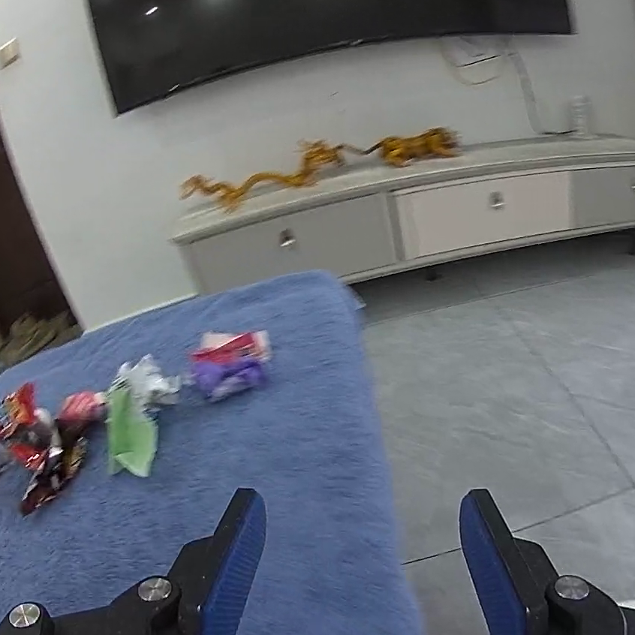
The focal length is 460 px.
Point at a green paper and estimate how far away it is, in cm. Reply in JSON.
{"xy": [130, 435], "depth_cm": 34.4}
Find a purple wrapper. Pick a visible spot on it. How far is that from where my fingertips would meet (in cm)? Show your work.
Where the fingertips would meet: at (366, 510), depth ~ 12.9 cm
Purple wrapper: at (227, 379), depth ~ 40.5 cm
Forward = object depth - fingertip depth = 40.5 - 12.9 = 27.6 cm
Right of the fingertips ~ -12.2 cm
Down from the fingertips ~ -4.0 cm
Total distance = sqrt(forward**2 + right**2 + down**2) = sqrt(27.6**2 + (-12.2)**2 + (-4.0)**2) = 30.4 cm
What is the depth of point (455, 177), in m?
1.254
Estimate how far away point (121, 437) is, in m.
0.348
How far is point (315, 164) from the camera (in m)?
1.331
